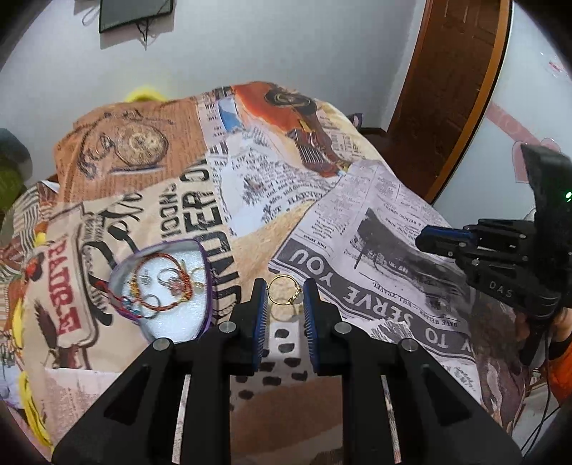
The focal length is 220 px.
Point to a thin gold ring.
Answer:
(284,290)

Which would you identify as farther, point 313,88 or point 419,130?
point 419,130

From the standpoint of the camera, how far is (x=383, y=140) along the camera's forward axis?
6.286 ft

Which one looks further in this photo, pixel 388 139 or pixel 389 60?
pixel 388 139

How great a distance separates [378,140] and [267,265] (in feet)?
7.170

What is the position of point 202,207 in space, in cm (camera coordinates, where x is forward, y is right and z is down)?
(24.1, -9.7, -2.7)

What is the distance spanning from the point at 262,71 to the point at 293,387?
4.849 feet

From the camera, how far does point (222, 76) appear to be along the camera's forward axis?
1021 millimetres

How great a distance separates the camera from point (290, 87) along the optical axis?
1270mm

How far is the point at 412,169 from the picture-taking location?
1.671 metres

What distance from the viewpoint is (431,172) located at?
1511mm

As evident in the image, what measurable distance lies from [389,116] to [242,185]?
211.9 cm

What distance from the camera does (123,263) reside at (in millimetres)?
159

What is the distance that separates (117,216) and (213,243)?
0.163m

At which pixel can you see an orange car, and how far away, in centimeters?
(262, 107), 54.7 centimeters

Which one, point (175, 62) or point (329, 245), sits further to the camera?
point (175, 62)

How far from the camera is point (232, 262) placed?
0.210 m

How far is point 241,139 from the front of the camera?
1.153 ft

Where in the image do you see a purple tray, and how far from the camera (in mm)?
(206, 286), 158 mm

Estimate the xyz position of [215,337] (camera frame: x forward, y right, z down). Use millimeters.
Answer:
(72, -26, 40)
